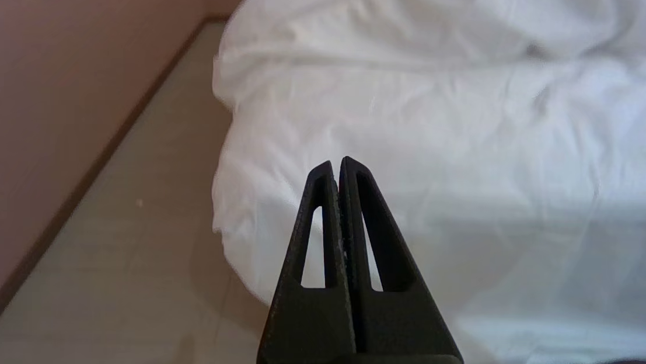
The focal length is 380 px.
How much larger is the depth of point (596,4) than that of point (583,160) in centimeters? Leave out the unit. 11.4
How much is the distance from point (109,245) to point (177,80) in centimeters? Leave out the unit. 96.7
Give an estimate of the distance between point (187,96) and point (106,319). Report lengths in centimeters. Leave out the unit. 103.9
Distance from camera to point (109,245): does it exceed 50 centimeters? yes
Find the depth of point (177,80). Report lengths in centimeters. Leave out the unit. 175.7
